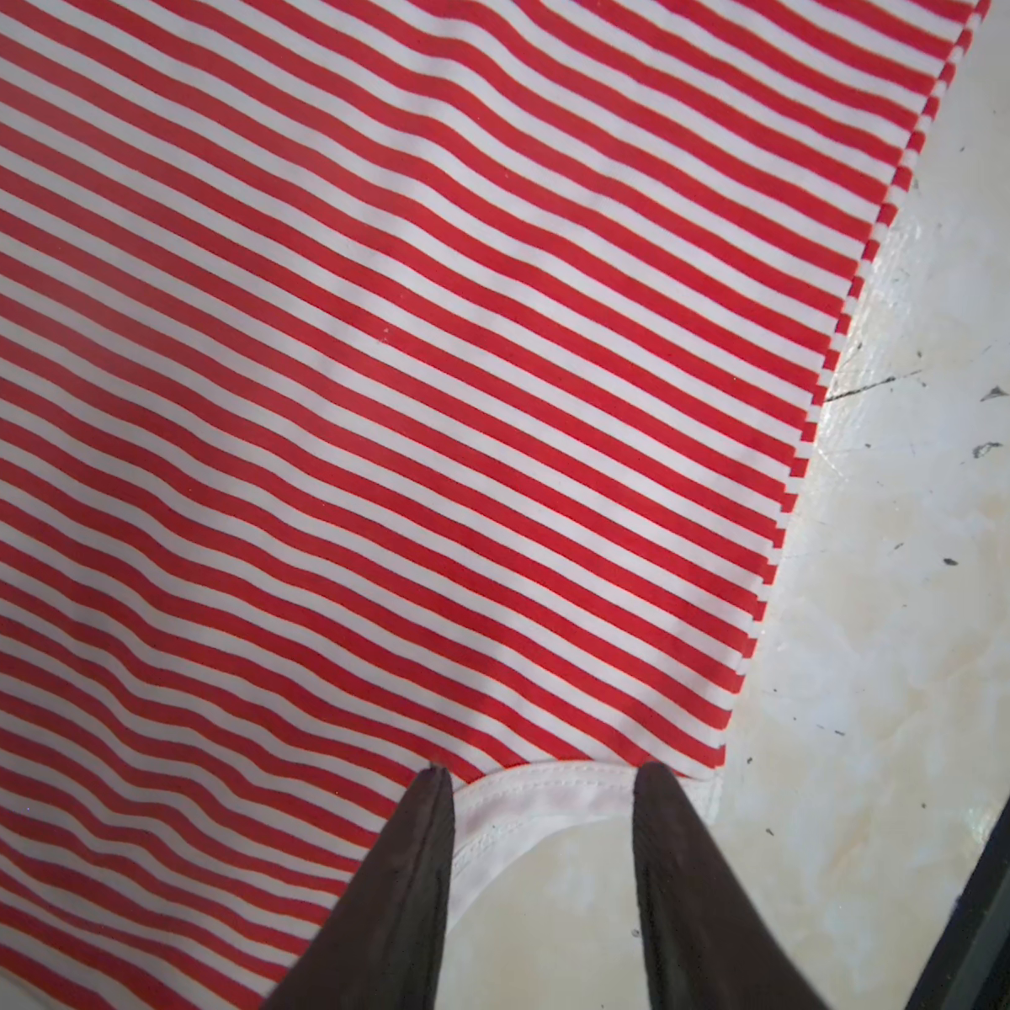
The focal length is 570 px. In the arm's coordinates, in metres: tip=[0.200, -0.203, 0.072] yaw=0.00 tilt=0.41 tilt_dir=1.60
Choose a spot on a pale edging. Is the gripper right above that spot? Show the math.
Pale edging: at (533, 792)
Where the gripper would land: (530, 665)
Gap right in the picture ~ 0.001 m
Gap up in the picture ~ -0.035 m
Picture right, in the arm's axes = (cos(yaw), sin(yaw)) = (cos(0.00), sin(0.00)) = (1.000, 0.000)
Picture up, in the arm's axes = (-sin(yaw), cos(yaw)) = (0.000, 1.000)
Move = gap right * picture right + gap up * picture up = 0.001 * (1.000, 0.000) + (-0.035) * (0.000, 1.000) = (0.001, -0.035) m
New position = tip + move = (0.200, -0.203) + (0.001, -0.035) = (0.201, -0.238) m
Distance to move = sqrt(0.001**2 + (-0.035)**2) = 0.035 m
Lined up (within 0.02 m)? 0.035 >= 0.02, so no
